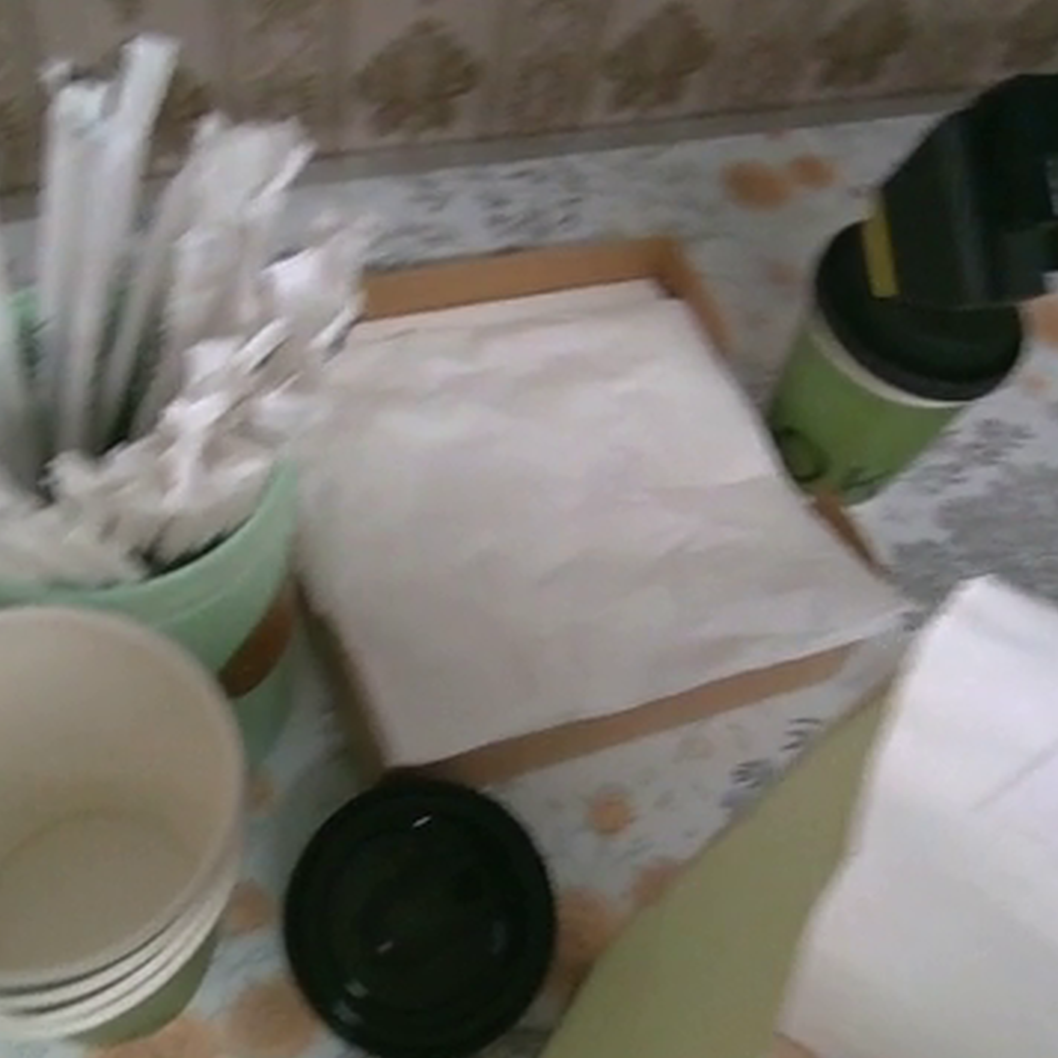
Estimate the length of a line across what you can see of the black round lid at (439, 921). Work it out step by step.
True span: about 8.8 cm
Endpoints: (286, 921), (554, 921)
Span in pixels = 554 - 286 = 268 px
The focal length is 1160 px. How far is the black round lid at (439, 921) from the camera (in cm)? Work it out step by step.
Distance from the camera = focal length * true span / span in pixels = 1160 * 8.8 / 268 = 38.1 cm
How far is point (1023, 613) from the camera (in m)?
0.18
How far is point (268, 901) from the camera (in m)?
0.40
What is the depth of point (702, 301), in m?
0.52
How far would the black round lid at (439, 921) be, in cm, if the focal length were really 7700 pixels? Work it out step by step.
Distance from the camera = focal length * true span / span in pixels = 7700 * 8.8 / 268 = 252.8 cm
